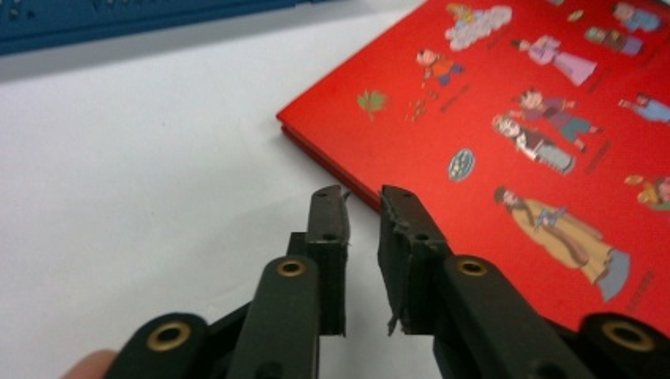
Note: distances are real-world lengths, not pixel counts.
the spot at (487, 45) distance from the spot at (313, 146): 96 mm.
the spot at (27, 207) depth from viewpoint: 118 mm.
the spot at (122, 123) depth: 143 mm.
distance from camera to the spot at (313, 146): 135 mm.
distance from camera to the spot at (487, 45): 157 mm.
the spot at (666, 321) depth (from camera): 91 mm.
